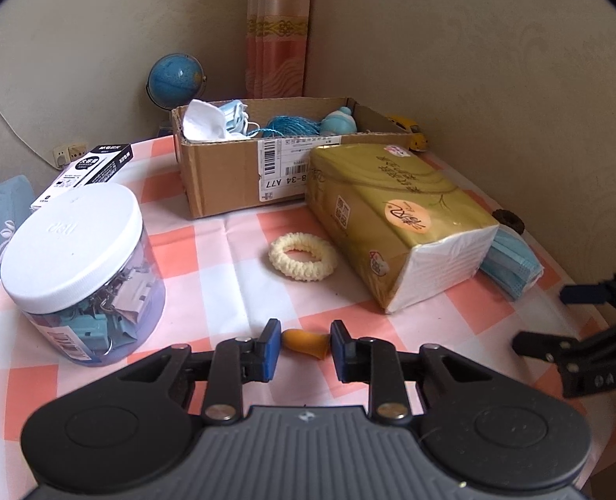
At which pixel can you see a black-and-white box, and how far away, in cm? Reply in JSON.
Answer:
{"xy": [86, 174], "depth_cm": 26.3}

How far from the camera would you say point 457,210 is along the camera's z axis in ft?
0.584

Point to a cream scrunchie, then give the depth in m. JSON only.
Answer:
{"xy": [303, 257], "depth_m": 0.216}

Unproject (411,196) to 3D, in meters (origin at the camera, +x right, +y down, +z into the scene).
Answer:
(0.068, -0.036, 0.181)

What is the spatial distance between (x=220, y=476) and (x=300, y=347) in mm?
112

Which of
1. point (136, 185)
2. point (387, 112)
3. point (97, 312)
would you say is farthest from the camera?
point (387, 112)

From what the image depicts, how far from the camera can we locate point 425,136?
1.409 ft

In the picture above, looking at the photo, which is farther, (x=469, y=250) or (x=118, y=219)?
(x=469, y=250)

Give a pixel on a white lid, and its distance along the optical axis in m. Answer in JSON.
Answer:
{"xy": [75, 276], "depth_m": 0.099}

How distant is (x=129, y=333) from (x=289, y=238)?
128 millimetres

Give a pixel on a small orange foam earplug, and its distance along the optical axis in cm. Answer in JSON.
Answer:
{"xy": [306, 341], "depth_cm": 14.9}

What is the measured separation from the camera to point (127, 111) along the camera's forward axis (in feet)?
3.029

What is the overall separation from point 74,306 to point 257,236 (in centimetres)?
15.1

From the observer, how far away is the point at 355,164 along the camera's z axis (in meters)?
0.208

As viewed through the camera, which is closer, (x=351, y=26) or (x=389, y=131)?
(x=389, y=131)

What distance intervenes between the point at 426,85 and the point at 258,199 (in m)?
0.358

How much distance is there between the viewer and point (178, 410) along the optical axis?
0.184 feet

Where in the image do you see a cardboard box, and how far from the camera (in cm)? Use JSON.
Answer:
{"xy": [247, 174], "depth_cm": 22.7}

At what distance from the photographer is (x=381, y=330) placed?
0.175 metres

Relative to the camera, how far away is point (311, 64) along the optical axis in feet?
2.393

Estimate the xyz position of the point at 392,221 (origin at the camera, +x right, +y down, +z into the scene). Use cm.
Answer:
(4.8, -1.6, 16.0)

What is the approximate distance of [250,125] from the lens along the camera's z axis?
32.3cm

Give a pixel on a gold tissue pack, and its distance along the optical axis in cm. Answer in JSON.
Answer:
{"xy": [396, 217], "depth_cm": 16.3}
